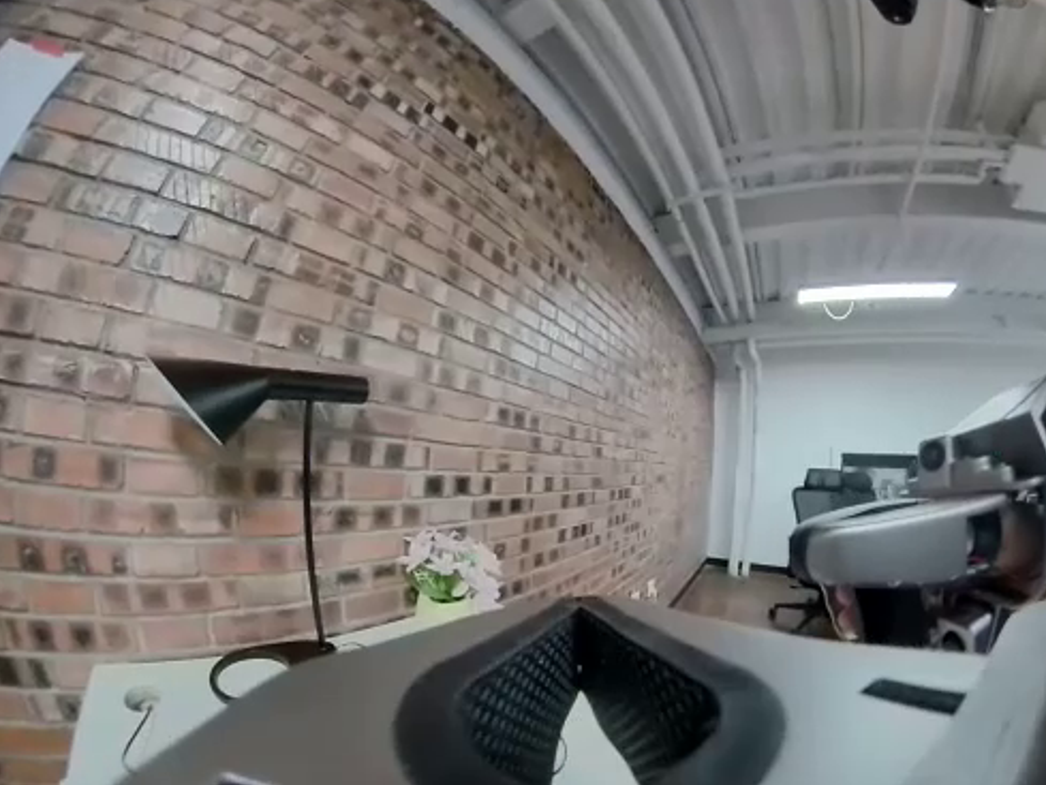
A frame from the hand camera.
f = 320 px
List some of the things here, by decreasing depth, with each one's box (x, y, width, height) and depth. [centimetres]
black office chair: [768, 468, 109, 167], 201.8 cm
potted pink flower: [400, 528, 101, 94], 54.5 cm

